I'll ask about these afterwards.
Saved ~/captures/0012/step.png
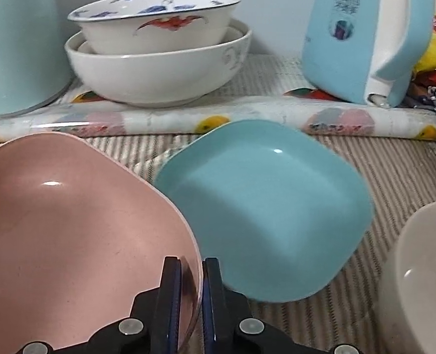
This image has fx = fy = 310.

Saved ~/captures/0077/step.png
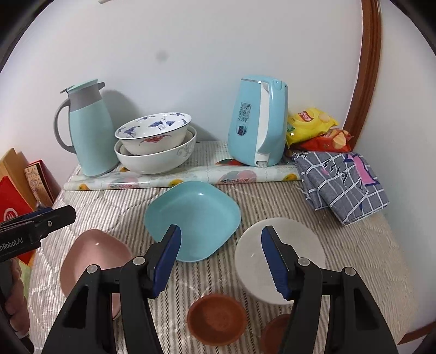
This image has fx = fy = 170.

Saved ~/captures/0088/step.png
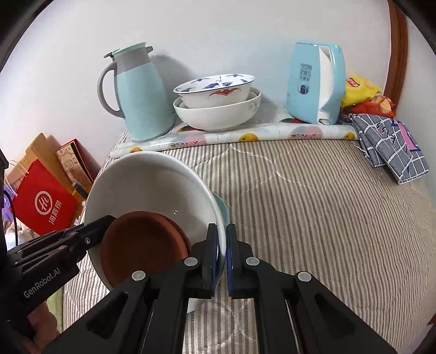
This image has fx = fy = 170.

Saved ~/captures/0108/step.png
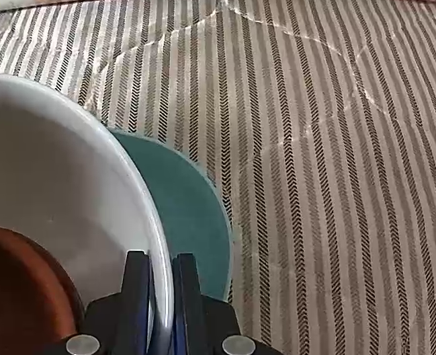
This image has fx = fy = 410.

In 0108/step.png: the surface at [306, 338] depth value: 16.0 centimetres.
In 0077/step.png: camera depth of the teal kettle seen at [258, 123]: 31.9 centimetres.
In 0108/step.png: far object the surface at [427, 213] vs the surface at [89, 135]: The surface at [427, 213].
